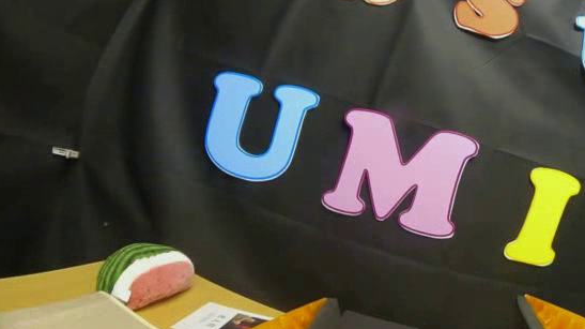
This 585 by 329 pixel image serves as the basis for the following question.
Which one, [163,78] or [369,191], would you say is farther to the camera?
[163,78]

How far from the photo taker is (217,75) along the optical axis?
1072mm

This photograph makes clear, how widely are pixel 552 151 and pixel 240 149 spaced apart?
891 millimetres

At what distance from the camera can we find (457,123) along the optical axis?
847mm

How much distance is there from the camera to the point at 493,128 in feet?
2.677

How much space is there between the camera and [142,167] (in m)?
1.125

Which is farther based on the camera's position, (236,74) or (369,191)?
(236,74)

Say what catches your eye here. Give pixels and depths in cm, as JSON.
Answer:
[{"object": "watermelon-slice plush", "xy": [145, 273], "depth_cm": 69.2}, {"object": "thin booklet", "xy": [220, 323], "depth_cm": 65.2}]

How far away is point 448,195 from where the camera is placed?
0.844 meters

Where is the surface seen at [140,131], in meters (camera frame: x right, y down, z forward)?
(-0.544, -0.120, 1.139)

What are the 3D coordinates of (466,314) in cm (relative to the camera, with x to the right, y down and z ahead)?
(44.3, 49.2, 80.8)

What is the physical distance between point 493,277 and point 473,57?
71.8 cm

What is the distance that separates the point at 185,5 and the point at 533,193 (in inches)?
53.79

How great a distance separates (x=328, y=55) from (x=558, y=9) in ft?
2.459

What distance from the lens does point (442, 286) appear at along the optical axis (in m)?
0.834

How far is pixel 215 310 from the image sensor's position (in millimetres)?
711

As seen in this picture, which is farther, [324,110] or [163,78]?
[163,78]

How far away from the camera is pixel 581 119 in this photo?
2.409 ft
